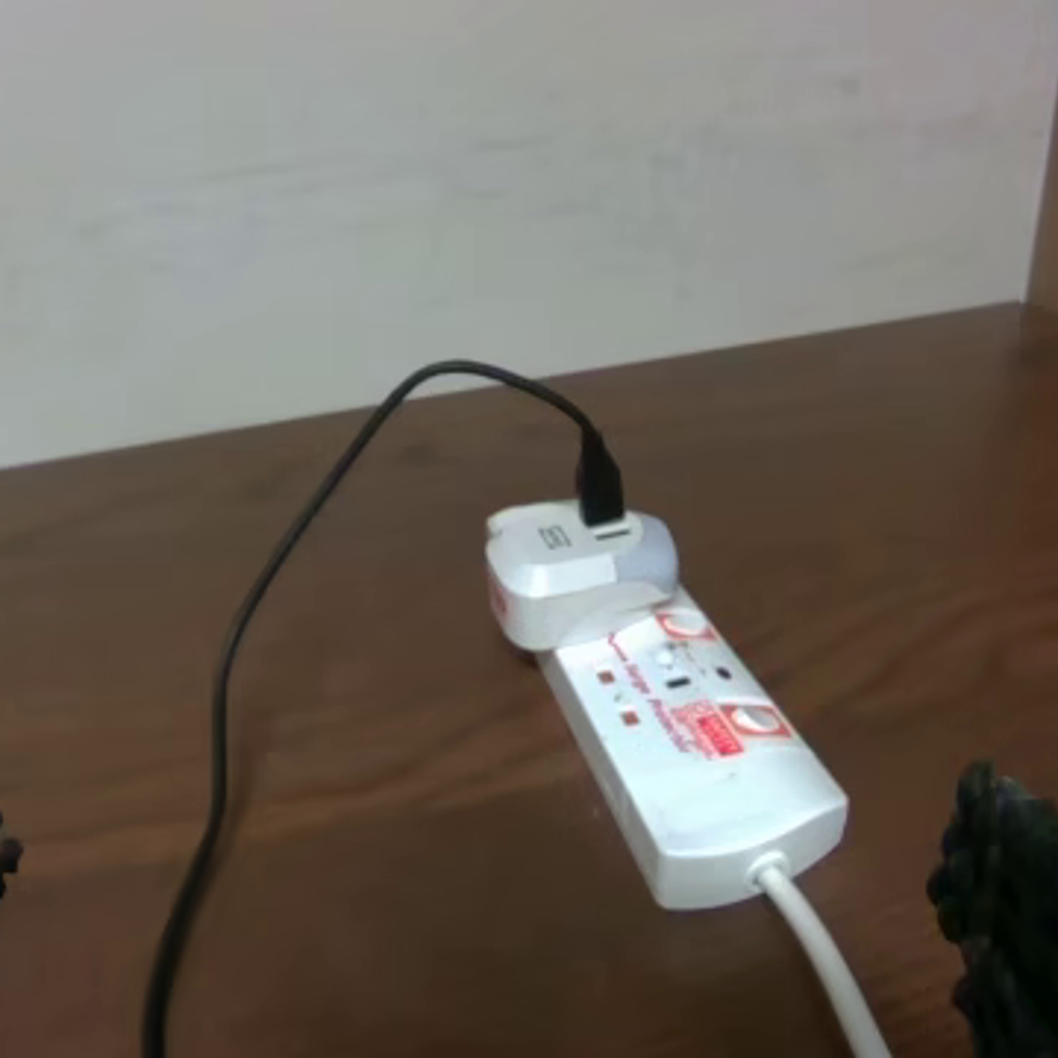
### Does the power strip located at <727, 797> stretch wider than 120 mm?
no

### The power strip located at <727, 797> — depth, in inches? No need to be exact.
11 in

